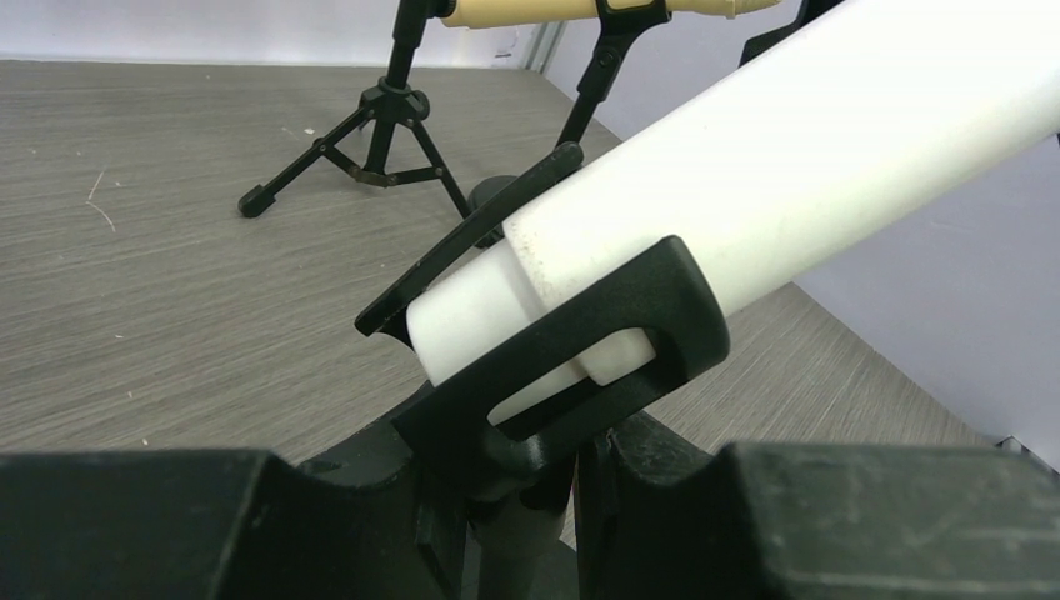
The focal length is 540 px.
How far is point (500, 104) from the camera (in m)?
0.629
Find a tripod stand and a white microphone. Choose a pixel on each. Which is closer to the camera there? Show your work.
Tripod stand: at (395, 105), depth ≈ 36.4 cm
White microphone: at (903, 94), depth ≈ 7.3 cm
Compare the depths: 7.3 < 36.4
Closer to the camera: white microphone
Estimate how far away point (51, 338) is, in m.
0.253
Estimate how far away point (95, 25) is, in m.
0.419
